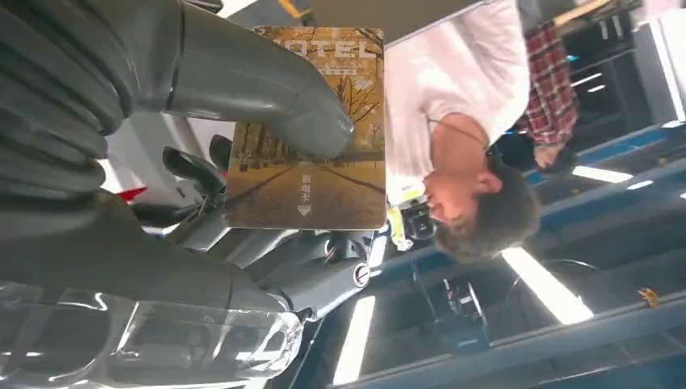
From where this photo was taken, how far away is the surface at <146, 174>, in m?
1.348 m
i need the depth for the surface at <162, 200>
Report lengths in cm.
137.7 cm
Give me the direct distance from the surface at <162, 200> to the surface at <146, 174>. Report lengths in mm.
115 mm
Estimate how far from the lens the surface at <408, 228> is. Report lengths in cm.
197.3 cm
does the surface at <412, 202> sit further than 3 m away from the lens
no
